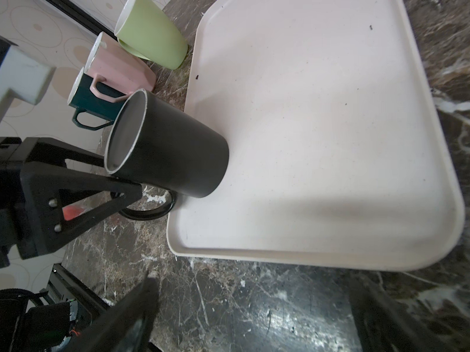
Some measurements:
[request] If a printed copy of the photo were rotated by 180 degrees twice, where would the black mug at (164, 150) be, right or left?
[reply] left
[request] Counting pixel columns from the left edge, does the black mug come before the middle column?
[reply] yes
